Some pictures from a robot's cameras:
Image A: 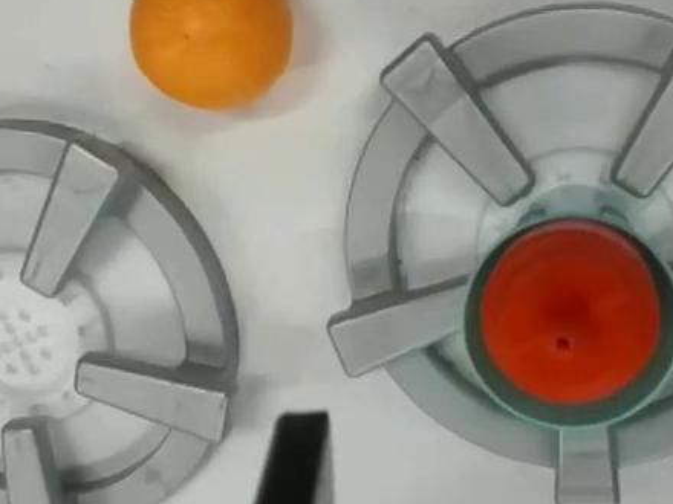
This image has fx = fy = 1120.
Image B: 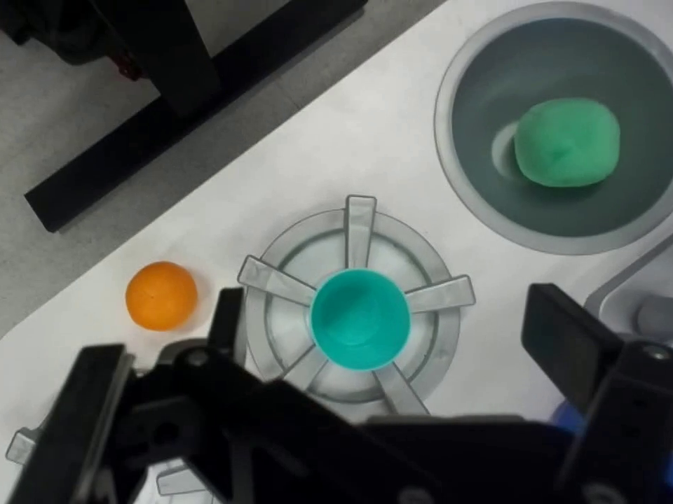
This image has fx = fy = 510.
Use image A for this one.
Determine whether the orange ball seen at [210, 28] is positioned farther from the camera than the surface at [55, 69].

No.

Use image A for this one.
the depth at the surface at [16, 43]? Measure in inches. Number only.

14

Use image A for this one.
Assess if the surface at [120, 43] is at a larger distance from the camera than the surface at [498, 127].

Yes.

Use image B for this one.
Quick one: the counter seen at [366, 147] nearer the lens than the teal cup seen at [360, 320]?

No.

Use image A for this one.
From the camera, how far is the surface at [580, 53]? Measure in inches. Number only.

12

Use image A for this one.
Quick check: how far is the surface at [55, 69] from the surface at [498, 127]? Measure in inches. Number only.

5

